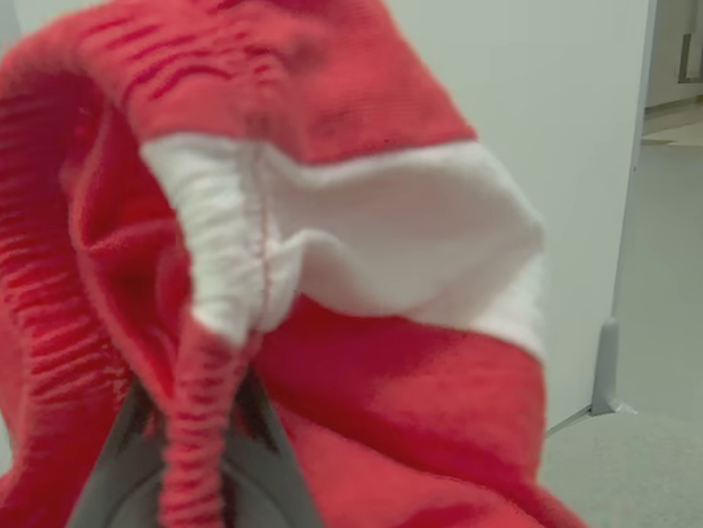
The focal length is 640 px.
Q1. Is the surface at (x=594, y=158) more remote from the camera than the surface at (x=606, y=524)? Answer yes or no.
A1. yes

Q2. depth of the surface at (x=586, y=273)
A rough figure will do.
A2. 116 centimetres

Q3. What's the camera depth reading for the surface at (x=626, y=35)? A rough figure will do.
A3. 109 centimetres

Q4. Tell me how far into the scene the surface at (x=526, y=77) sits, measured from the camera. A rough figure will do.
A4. 94 centimetres

